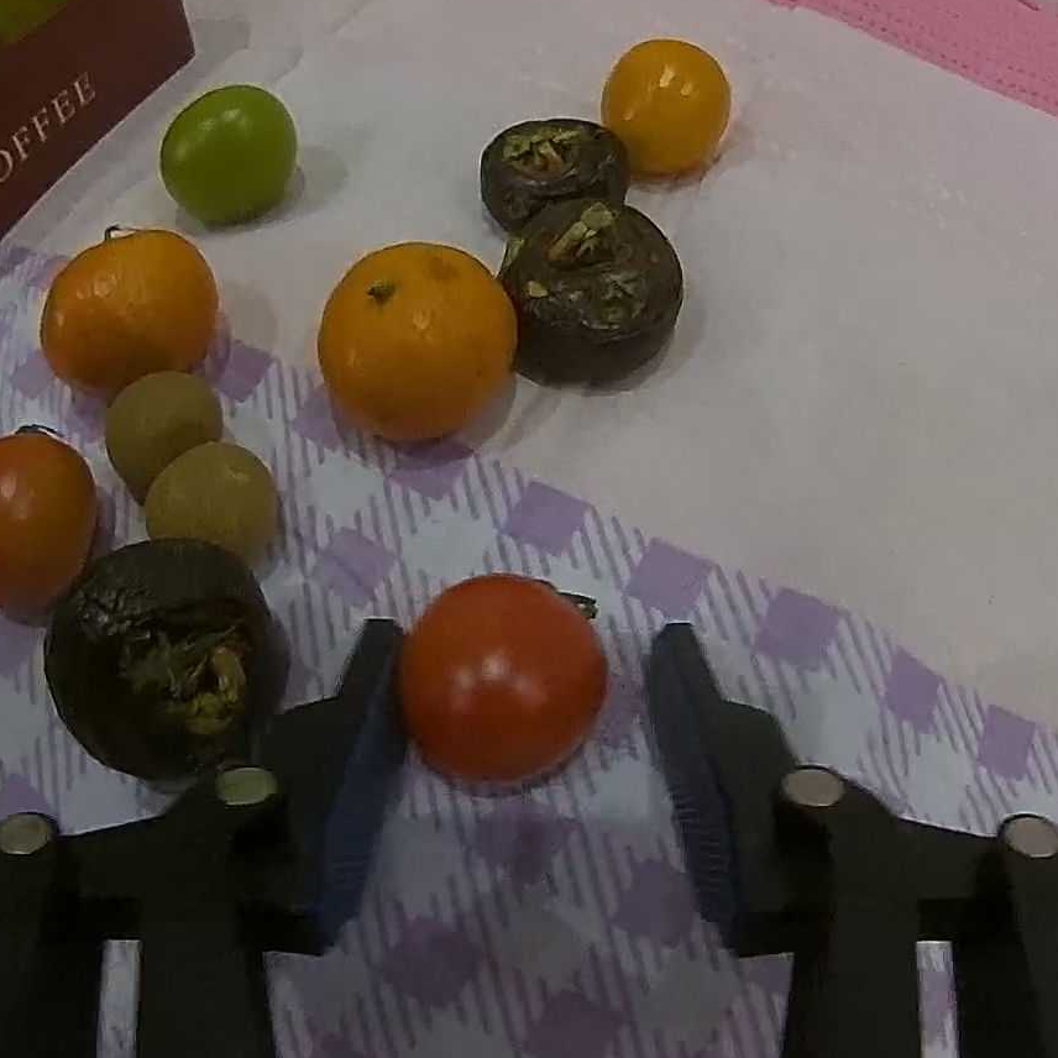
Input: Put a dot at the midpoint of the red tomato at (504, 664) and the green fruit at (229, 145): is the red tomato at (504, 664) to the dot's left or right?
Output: right
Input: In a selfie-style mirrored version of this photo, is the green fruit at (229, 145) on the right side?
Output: yes
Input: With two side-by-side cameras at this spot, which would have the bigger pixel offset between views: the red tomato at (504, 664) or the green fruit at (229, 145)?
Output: the red tomato
